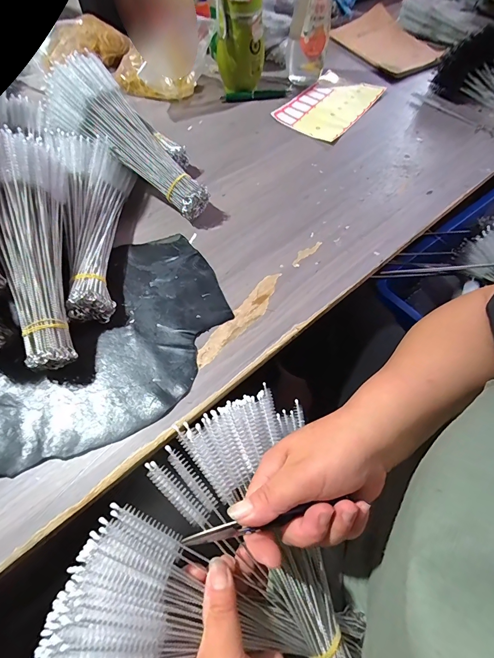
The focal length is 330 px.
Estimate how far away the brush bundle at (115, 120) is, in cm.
42.6
